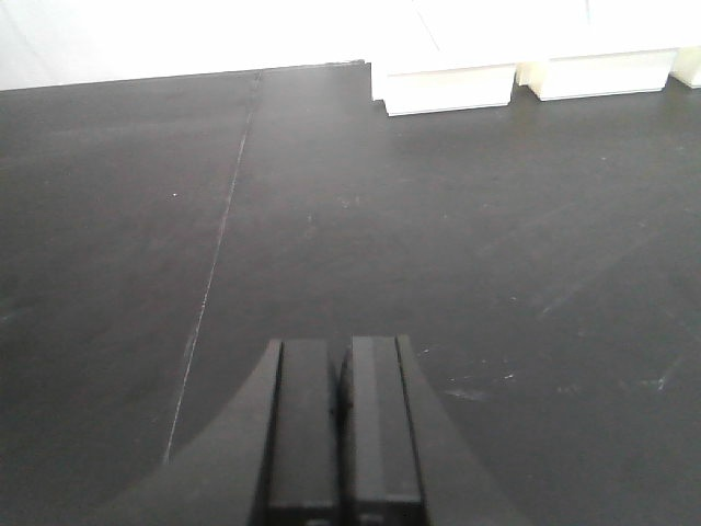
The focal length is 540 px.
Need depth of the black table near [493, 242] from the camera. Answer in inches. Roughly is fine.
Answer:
Depth: 15 in.
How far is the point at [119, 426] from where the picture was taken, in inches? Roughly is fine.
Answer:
It's about 11 in away.
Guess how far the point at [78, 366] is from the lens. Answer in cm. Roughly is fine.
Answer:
Somewhere near 31 cm.
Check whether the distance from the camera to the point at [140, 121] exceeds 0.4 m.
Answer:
Yep.
